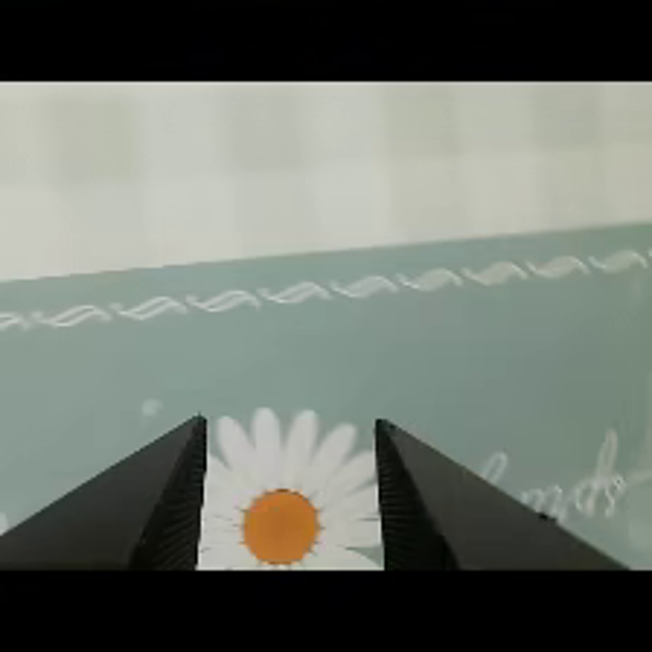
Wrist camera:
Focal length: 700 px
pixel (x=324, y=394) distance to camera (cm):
34.3
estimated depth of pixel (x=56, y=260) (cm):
31.4
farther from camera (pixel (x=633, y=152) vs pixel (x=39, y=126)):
pixel (x=633, y=152)
